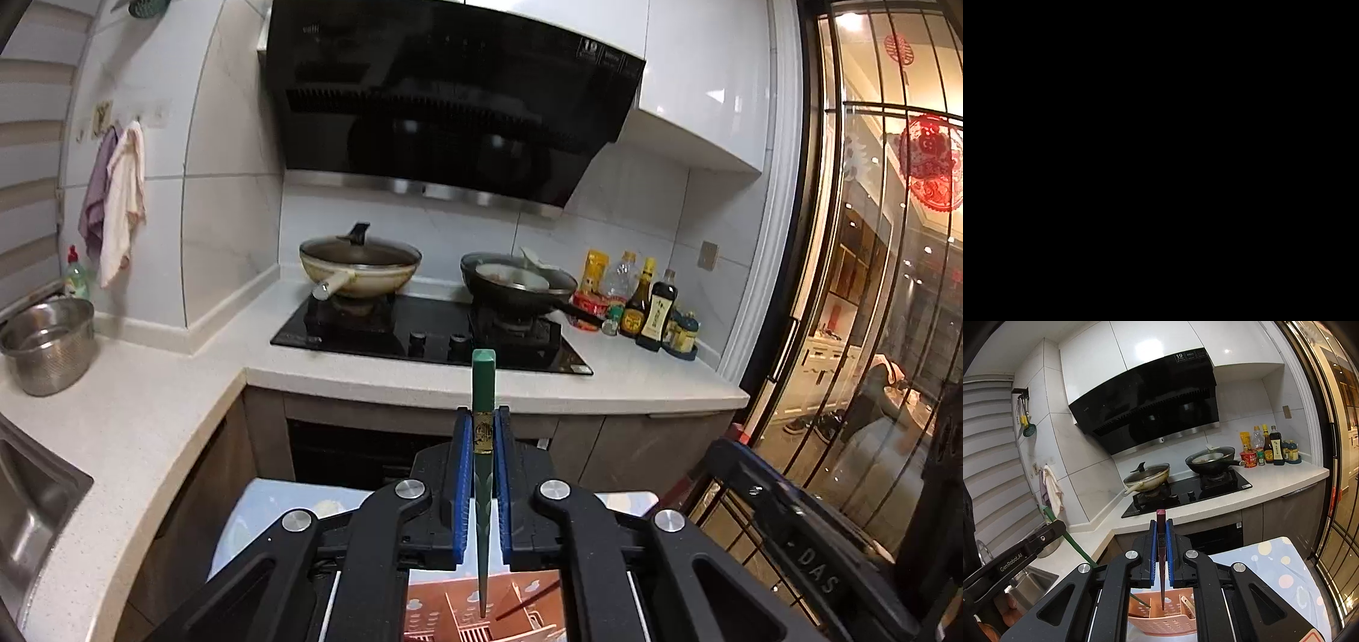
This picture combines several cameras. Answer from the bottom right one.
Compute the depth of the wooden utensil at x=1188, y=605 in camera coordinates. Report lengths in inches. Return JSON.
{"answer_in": 9.6}
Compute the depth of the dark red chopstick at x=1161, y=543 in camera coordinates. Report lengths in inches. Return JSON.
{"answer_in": 4.5}
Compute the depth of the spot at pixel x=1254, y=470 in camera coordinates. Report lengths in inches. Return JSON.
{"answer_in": 34.1}
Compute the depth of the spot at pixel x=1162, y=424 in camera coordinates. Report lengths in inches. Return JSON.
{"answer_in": 40.0}
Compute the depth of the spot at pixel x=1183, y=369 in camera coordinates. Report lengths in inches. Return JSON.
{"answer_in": 24.8}
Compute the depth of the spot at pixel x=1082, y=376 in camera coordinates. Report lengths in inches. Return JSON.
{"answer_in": 27.4}
